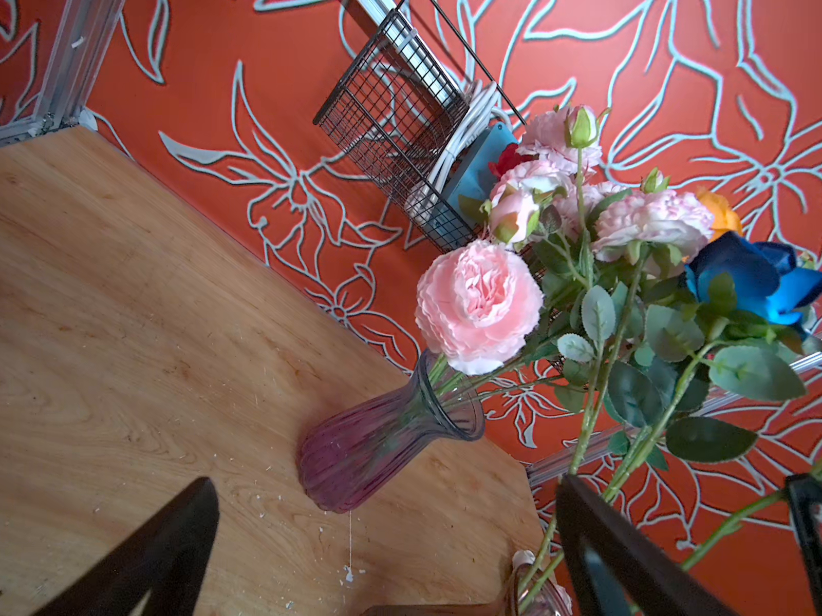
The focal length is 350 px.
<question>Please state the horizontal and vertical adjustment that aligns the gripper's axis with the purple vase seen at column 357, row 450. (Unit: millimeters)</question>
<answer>Left: 27 mm, down: 229 mm</answer>
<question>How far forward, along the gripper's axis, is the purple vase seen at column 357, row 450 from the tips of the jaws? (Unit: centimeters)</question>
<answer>21.2 cm</answer>
